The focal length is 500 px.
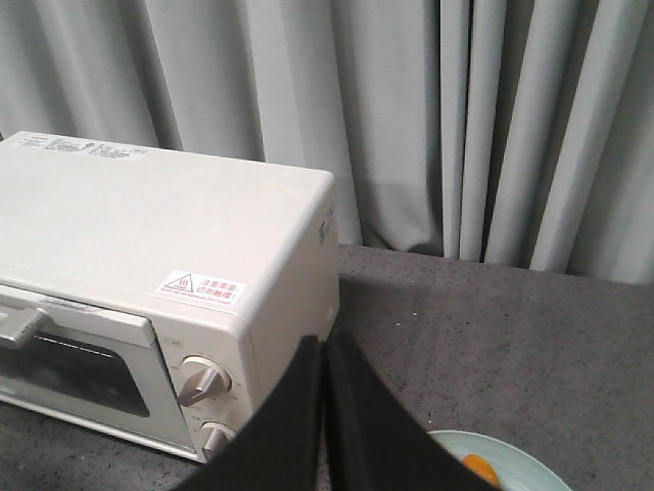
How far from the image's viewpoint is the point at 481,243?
66.2 cm

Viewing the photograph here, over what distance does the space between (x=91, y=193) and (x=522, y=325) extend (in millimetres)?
462

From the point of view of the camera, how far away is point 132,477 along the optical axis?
44.3 cm

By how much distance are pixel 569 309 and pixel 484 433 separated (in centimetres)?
20.3

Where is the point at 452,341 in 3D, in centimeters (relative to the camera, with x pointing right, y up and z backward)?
(13.3, -11.6, -55.0)

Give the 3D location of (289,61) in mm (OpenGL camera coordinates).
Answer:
(-48, 199, -578)

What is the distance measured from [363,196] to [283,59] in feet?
0.701

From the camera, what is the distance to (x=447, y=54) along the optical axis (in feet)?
1.745

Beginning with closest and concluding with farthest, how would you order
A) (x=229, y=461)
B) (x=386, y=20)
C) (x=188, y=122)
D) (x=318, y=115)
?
(x=229, y=461), (x=386, y=20), (x=318, y=115), (x=188, y=122)

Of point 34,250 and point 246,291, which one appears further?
point 34,250

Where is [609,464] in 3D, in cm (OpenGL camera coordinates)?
(23.9, -19.7, -43.2)

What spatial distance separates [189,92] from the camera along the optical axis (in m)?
0.647

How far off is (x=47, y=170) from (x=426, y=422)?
43.0 centimetres

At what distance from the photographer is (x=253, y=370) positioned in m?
0.337

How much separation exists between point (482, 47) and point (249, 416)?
0.411 meters

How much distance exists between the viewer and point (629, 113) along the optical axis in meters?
0.537

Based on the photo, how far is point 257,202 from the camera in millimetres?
426

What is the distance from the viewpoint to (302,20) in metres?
0.552

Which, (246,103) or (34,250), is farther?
(246,103)

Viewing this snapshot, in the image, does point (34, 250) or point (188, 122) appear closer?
point (34, 250)

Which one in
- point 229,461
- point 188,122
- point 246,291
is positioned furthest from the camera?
point 188,122

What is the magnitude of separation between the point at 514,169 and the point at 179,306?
0.416m

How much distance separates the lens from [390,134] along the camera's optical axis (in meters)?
0.623
